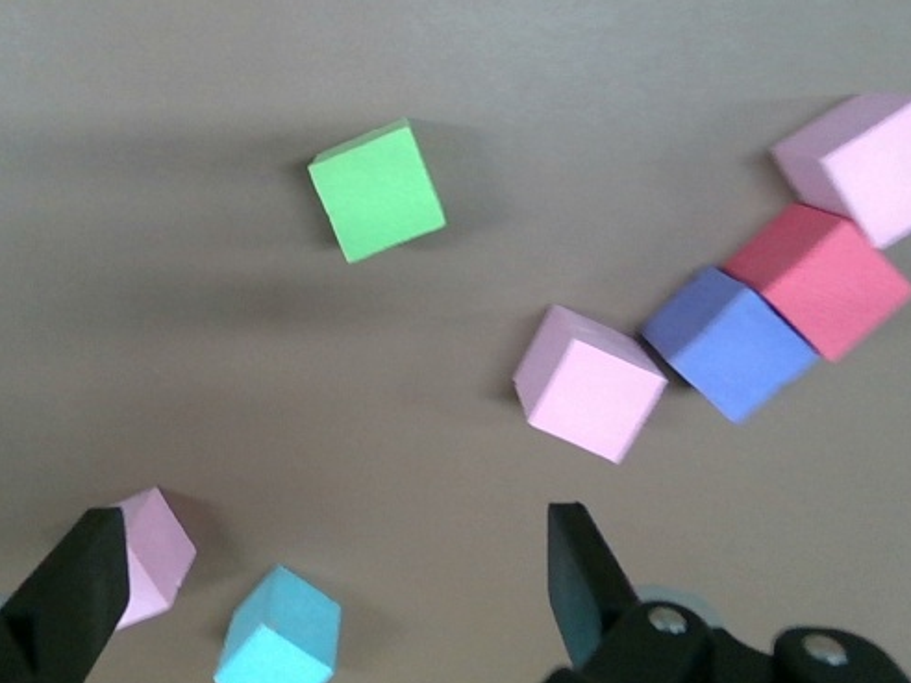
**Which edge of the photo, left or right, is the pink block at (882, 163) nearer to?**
right

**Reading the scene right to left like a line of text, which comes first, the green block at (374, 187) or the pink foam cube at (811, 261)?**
the pink foam cube

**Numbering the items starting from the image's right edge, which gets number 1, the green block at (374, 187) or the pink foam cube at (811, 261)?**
the pink foam cube

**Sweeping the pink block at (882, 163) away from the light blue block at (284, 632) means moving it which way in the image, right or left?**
right

